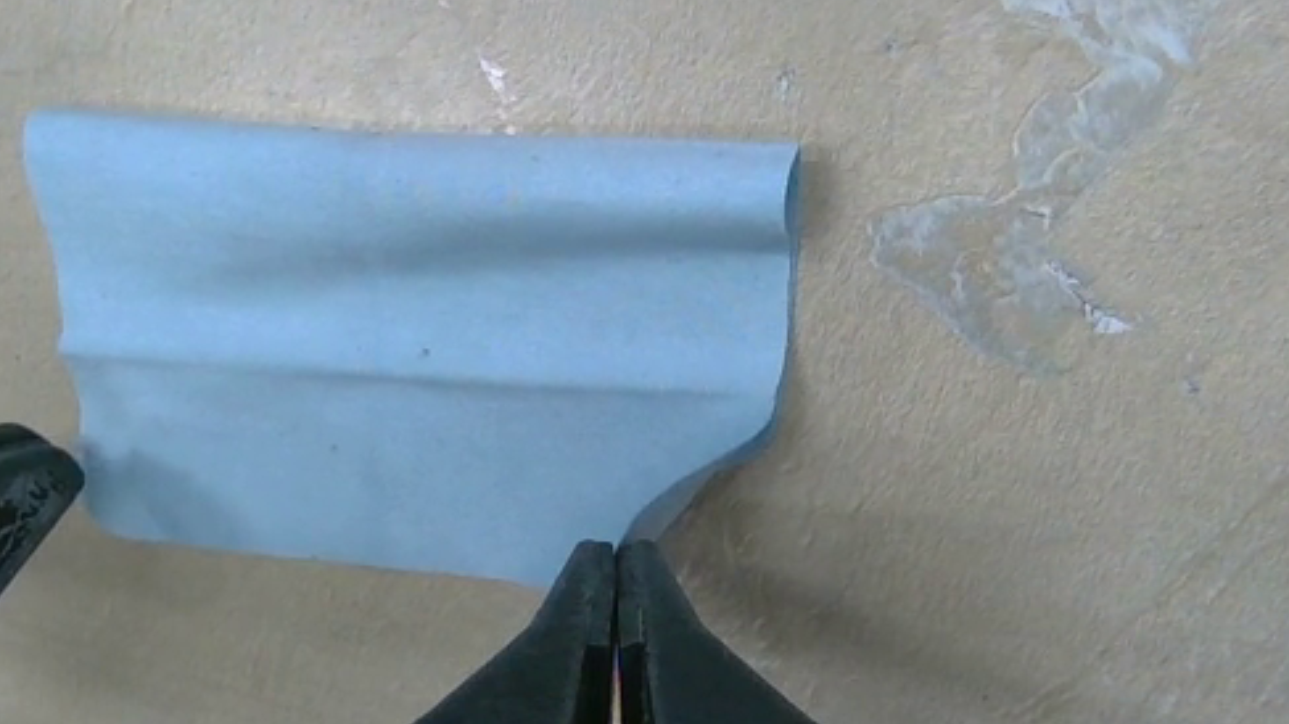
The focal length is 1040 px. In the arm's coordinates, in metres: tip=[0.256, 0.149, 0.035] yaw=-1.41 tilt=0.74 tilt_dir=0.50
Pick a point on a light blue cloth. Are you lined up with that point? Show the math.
Light blue cloth: at (416, 352)
Where the gripper would land, going straight down: (660, 520)
Gap right in the image ≈ -0.043 m
Gap up in the image ≈ 0.026 m
Image right, in the arm's axes = (cos(yaw), sin(yaw)) = (cos(-1.41), sin(-1.41)) = (0.160, -0.987)
Image up, in the arm's axes = (-sin(yaw), cos(yaw)) = (0.987, 0.160)
Move = gap right × image right + gap up × image up = -0.043 × (0.160, -0.987) + 0.026 × (0.987, 0.160) = (0.019, 0.047) m
New position = tip + move = (0.256, 0.149) + (0.019, 0.047) = (0.275, 0.196) m
Length of the move = √(0.019² + 0.047²) = 0.051 m
Lined up (within 0.02 m)? 0.051 ≥ 0.02, so no
